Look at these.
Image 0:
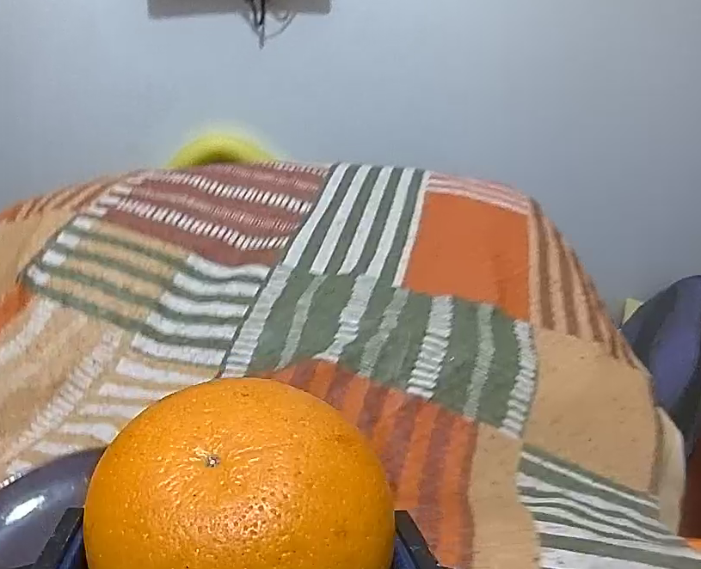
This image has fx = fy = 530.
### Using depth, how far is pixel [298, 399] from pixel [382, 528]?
Roughly 29mm.

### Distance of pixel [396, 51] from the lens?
Depth: 1100mm.

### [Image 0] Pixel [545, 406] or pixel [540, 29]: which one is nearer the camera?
pixel [545, 406]

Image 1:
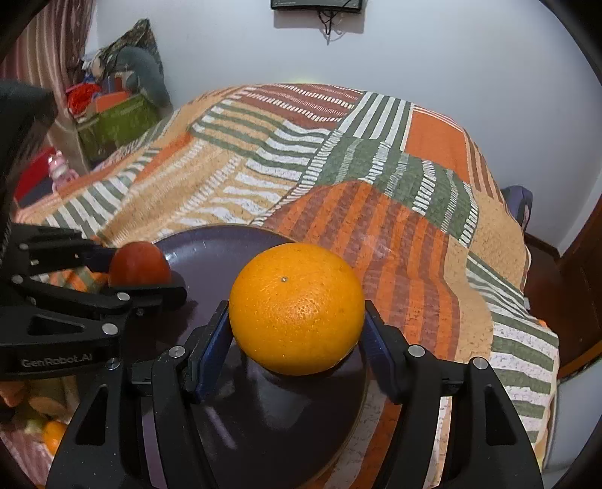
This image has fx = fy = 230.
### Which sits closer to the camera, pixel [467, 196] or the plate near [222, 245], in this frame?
That's the plate near [222, 245].

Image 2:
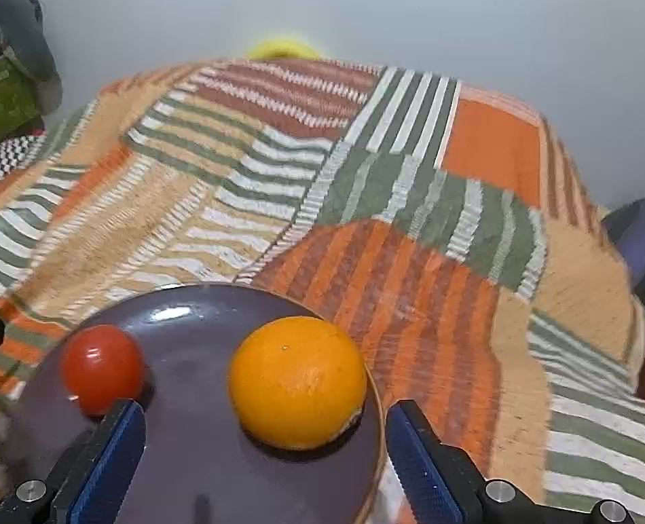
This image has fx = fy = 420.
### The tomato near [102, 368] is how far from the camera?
Estimated at 174mm.

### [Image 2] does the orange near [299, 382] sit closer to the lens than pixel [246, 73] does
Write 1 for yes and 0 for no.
1

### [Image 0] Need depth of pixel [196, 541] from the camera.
74mm or so.

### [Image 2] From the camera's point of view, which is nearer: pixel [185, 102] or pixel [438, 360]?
It looks like pixel [438, 360] is nearer.

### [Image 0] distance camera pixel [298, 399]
It's 100mm away.

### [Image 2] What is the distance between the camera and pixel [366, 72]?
Pixel [366, 72] sits about 510mm away.

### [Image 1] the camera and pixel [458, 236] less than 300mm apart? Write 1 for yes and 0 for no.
1

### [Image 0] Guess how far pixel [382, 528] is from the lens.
Pixel [382, 528] sits about 88mm away.

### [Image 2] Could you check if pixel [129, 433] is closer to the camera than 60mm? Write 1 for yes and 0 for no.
0

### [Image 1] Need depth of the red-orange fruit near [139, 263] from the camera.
Depth: 115mm.

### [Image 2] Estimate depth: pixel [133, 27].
Somewhere near 1097mm.

